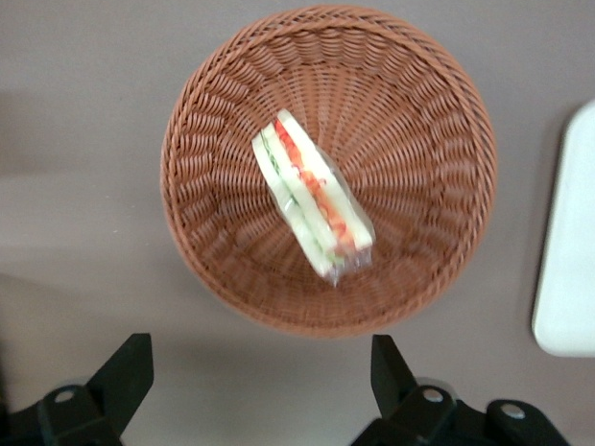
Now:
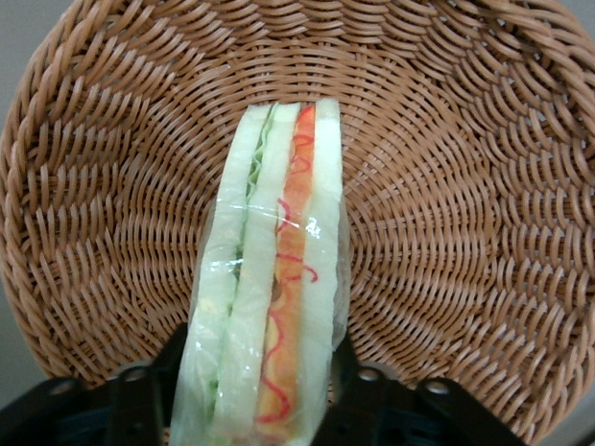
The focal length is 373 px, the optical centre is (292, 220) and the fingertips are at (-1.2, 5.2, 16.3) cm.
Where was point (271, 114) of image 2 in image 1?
[263, 136]
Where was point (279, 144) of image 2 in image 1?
[276, 145]
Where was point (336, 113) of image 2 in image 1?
[289, 114]
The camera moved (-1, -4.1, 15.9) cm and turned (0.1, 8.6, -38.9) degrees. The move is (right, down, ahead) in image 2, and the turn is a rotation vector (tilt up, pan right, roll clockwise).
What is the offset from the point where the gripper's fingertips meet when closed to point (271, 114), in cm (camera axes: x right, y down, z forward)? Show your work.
Same point in image 1: (263, 136)
Lens distortion: small
Corrected for the turn = (263, 136) rotated by (-0.1, -8.6, 38.9) degrees = (270, 118)
Disparity in y = 118 - 114 = 4 px, too small to triangulate
Depth by eye ≈ 16.6 cm
Right of the camera = (x - centre x) × depth / focal length = (271 - 292) × 16.6 / 373 = -0.9 cm
Down from the camera = (y - centre y) × depth / focal length = (114 - 220) × 16.6 / 373 = -4.7 cm
Offset = (right, down, depth) - fingertips = (-0.9, -4.7, 16.6) - (-1.2, 5.2, 16.3) = (0.3, -9.9, 0.3) cm
Between the fingers? no
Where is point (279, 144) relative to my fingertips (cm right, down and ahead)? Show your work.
Same point in image 1: (276, 145)
Lens distortion: small, but the shift is too small to rely on once the turn is undone
Depth by eye ≈ 15.4 cm
Right of the camera = (x - centre x) × depth / focal length = (279 - 292) × 15.4 / 373 = -0.5 cm
Down from the camera = (y - centre y) × depth / focal length = (144 - 220) × 15.4 / 373 = -3.1 cm
Offset = (right, down, depth) - fingertips = (-0.5, -3.1, 15.4) - (-1.2, 5.2, 16.3) = (0.7, -8.3, -0.9) cm
Between the fingers? no
